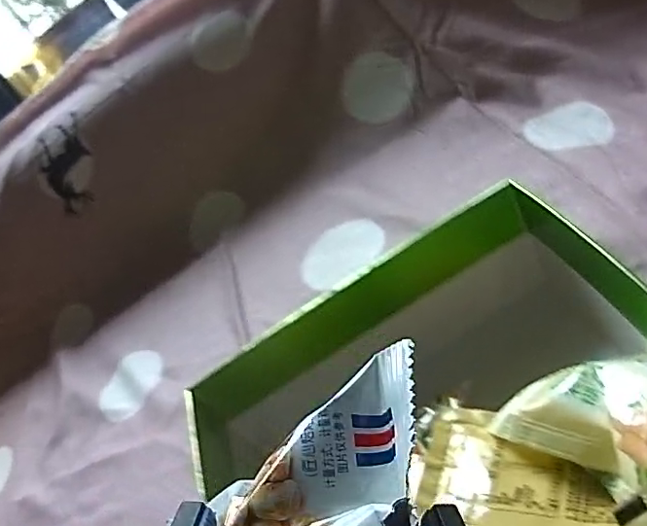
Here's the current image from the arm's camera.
<question>So how far away from us is the spot at pixel (458, 451) in this picture? Reply in plain English.</question>
<answer>The camera is 8.5 in from the spot at pixel (458, 451).</answer>
<question>Say the depth of the spot at pixel (557, 415). Reply in plain English.</question>
<answer>Around 7.5 in.</answer>
<question>Which is closer to the camera if you compare the spot at pixel (520, 294) and the spot at pixel (633, 85)? Reply in plain English.</question>
<answer>The closer one is the spot at pixel (520, 294).</answer>
